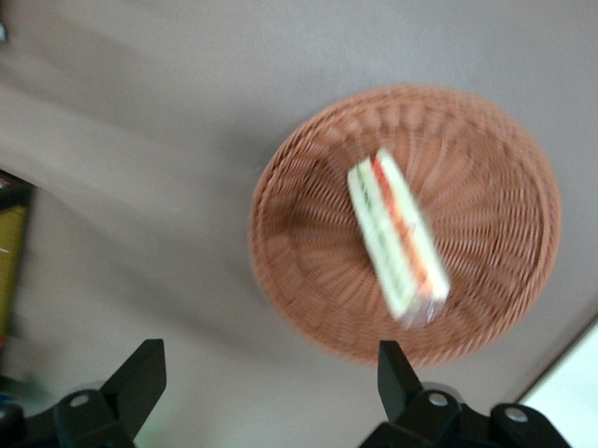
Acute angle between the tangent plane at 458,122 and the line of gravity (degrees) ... 28 degrees
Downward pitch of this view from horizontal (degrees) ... 70 degrees
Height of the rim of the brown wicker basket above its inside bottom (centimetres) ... 4.7 cm
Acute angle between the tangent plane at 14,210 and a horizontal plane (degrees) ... 86 degrees
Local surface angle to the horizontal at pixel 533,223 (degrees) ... 65 degrees
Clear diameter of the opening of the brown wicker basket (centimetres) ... 27.3 cm
